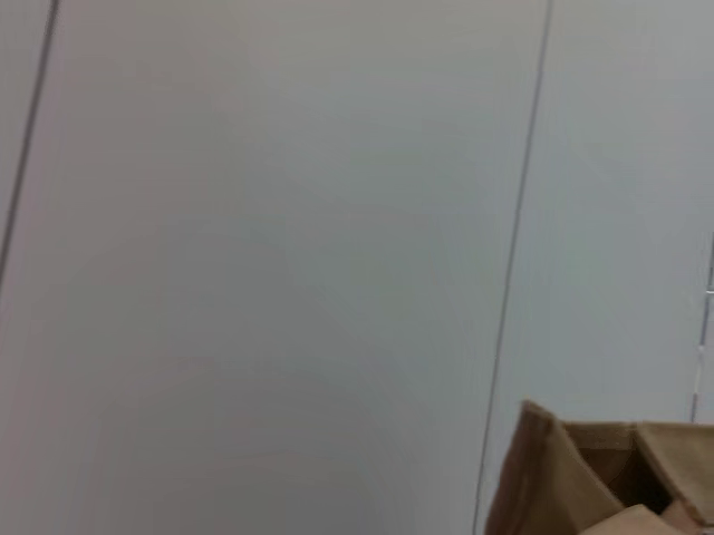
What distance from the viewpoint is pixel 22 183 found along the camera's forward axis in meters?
0.36

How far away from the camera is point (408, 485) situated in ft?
1.75

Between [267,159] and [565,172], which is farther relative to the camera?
[565,172]

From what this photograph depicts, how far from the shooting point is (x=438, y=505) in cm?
55.5

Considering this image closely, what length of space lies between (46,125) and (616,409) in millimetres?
627

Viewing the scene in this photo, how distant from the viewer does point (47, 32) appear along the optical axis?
0.36 meters

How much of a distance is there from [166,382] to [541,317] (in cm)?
36.0

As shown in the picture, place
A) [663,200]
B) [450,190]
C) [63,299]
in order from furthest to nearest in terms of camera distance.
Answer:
[663,200] > [450,190] > [63,299]

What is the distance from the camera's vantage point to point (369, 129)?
0.47 metres

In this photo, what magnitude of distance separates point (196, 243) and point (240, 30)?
0.13 m

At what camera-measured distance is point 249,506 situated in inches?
17.70

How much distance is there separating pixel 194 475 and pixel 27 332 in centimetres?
13.7

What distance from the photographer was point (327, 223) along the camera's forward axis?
0.46 m

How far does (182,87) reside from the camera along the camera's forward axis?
0.39 meters

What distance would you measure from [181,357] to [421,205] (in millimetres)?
210

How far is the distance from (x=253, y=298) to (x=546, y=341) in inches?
12.50

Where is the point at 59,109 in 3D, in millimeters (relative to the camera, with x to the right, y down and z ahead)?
(-150, -84, 356)

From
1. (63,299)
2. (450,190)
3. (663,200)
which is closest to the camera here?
(63,299)

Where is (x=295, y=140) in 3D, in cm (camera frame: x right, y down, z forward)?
(-3.5, -8.3, 43.5)

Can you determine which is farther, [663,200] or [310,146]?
[663,200]

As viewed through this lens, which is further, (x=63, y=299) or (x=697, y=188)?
(x=697, y=188)

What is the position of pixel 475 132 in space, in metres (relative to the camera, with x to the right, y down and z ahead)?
(0.101, -0.111, 0.545)

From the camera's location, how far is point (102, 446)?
1.284 feet
